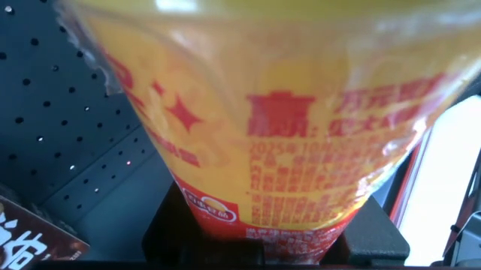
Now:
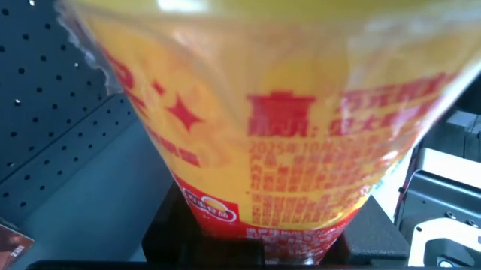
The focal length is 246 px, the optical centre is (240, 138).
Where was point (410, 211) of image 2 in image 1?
[466, 254]
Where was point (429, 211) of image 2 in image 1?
out of view
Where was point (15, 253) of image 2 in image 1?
[73, 258]
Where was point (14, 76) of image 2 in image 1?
[88, 82]
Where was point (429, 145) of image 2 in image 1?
out of view
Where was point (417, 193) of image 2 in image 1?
[475, 236]
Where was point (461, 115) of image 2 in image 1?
out of view
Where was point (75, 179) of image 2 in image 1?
[126, 183]
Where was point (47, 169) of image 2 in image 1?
[103, 173]
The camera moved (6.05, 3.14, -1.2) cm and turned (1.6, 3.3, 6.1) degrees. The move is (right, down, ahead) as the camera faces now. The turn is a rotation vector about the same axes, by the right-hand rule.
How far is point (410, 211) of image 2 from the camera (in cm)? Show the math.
Match in image 1: (466, 254)
Lens distortion: small
With the camera's turn undone = (466, 254) rotated by (-1.6, -3.3, -6.1) degrees = (454, 233)
Disparity in x = 454 − 410 = 44 px
Pixels from centre = 454 − 240 = 214 px
Depth = (focal length × move right − pixels from centre × move ahead) / disparity = (246 × 6.05 − 214 × (-1.2)) / 44 = (1488.3 − (-256.8)) / 44 = 1745.1 / 44 = 39.7 cm
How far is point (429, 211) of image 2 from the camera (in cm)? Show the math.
Match in image 1: out of view, so can't triangulate
Depth by eye ≈ 38.5 cm
